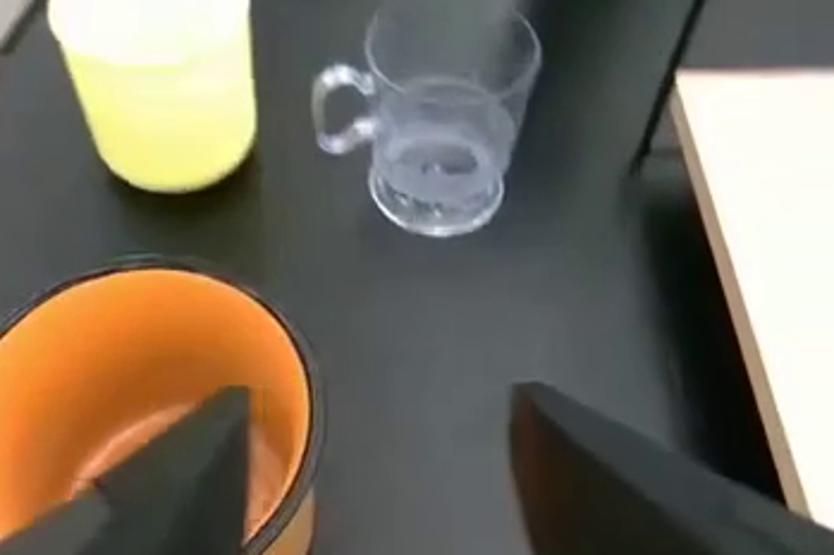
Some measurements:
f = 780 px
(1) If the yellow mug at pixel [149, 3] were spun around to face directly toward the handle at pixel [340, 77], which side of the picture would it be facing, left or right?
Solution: Right.
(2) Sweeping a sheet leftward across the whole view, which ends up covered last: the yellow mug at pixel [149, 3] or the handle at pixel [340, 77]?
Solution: The yellow mug.
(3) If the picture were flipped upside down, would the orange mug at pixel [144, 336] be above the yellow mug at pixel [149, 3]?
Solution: Yes.
